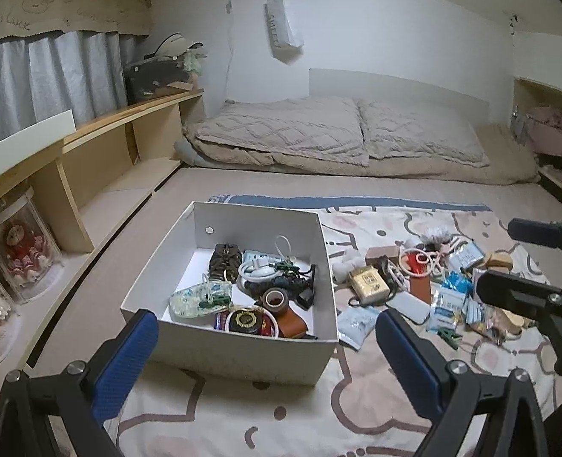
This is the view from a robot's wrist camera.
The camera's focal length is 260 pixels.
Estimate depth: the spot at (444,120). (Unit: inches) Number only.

40

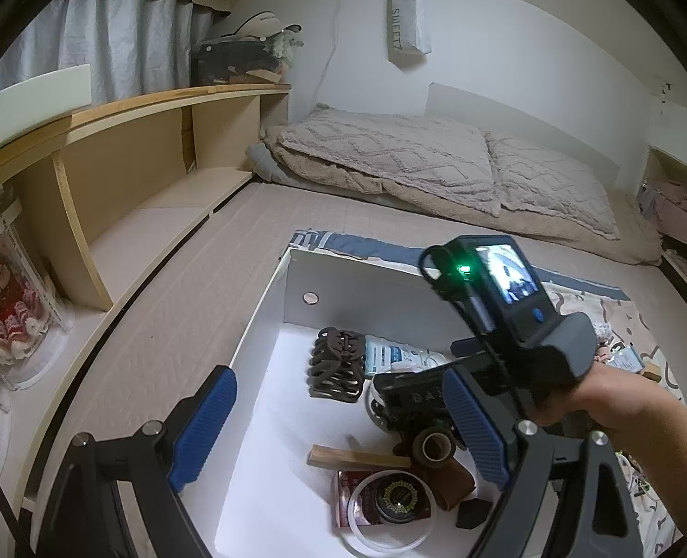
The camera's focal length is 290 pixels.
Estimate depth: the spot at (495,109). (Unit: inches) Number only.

36

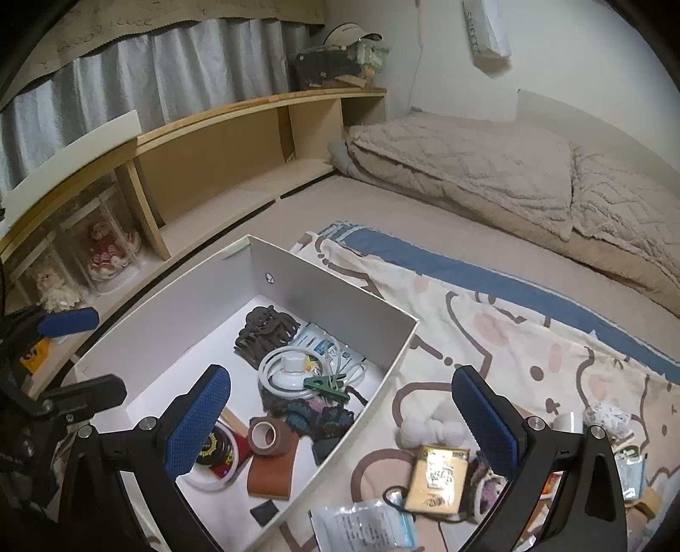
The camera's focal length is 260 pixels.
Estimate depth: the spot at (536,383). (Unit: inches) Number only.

10

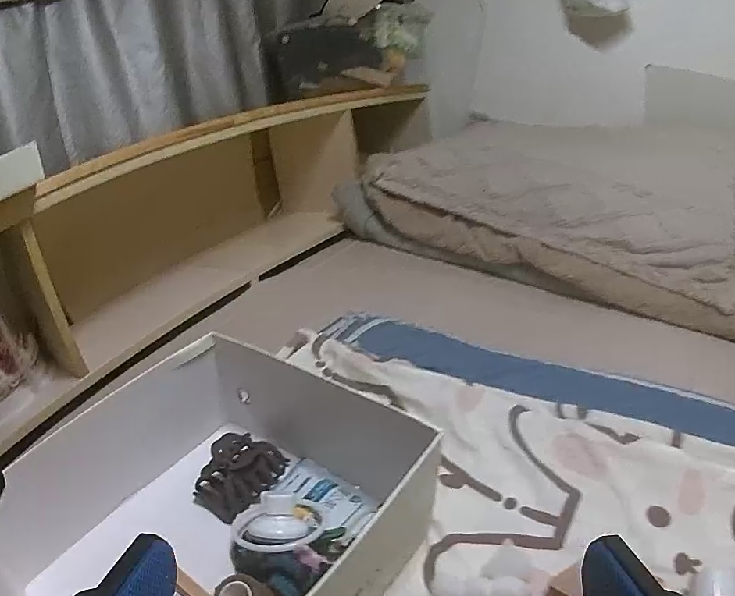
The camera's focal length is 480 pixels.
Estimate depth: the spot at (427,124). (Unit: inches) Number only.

46

